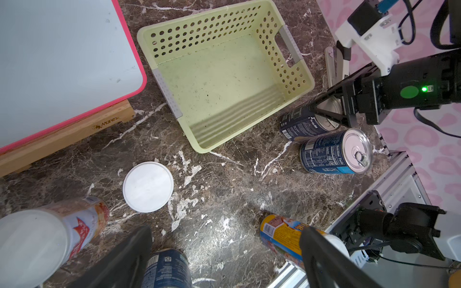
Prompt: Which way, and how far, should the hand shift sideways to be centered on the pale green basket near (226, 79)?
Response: Right by 0.003 m

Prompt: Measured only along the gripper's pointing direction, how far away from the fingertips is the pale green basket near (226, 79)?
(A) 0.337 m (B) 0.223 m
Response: A

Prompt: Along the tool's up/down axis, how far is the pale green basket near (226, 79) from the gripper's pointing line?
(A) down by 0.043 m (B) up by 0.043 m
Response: B

